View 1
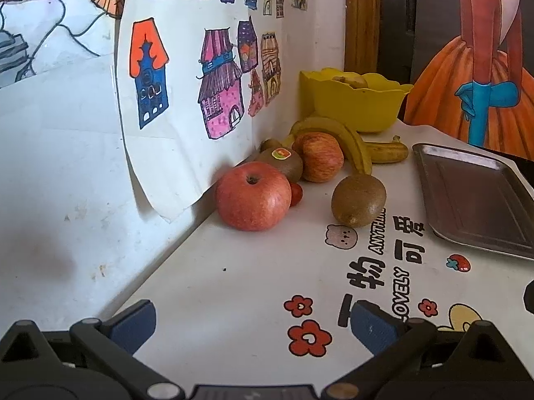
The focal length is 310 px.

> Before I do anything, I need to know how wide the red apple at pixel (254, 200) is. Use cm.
7.3
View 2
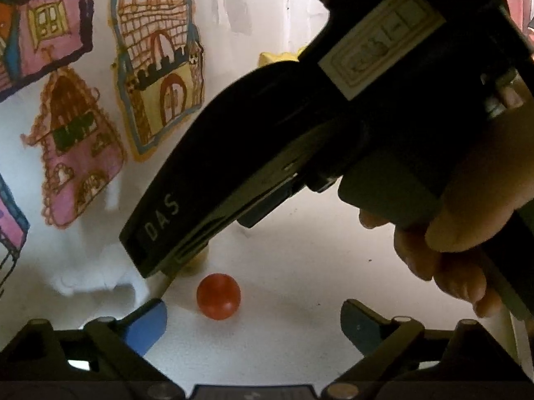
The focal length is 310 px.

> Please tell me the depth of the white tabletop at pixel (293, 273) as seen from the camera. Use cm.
19.3
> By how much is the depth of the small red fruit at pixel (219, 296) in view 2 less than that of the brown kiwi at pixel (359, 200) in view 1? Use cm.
12.9
